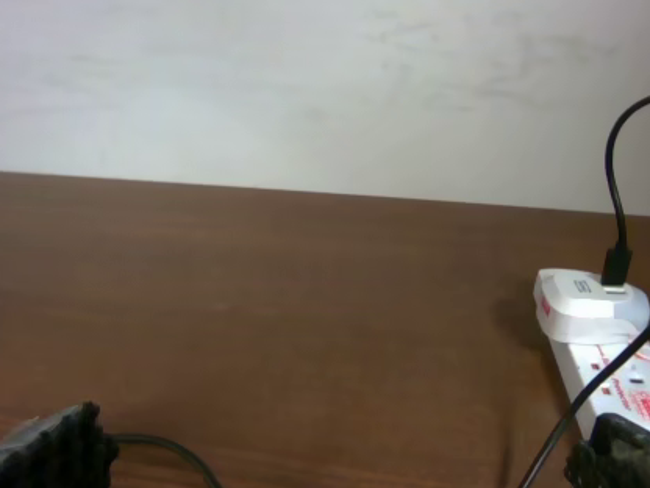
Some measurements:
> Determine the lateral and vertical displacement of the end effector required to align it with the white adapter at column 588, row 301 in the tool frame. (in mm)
right 160, down 103
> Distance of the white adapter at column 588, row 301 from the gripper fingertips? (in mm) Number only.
296
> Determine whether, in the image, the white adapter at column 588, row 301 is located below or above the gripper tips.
above
